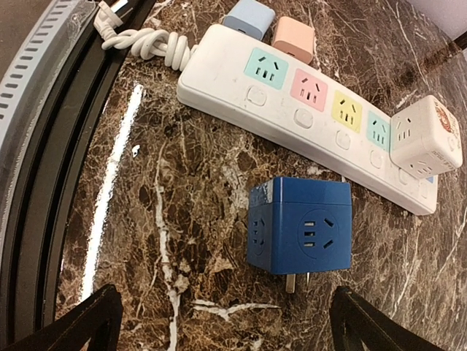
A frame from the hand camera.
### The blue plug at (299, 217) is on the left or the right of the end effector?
Looks like right.

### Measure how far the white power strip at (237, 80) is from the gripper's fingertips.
My estimate: 157 mm.

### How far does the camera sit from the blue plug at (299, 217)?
It's roughly 143 mm from the lens.

